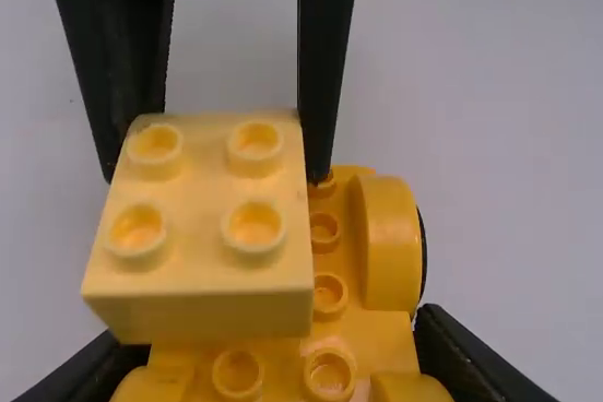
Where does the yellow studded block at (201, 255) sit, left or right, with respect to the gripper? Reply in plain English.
In the photo, the yellow studded block at (201, 255) is found to the left of the gripper.
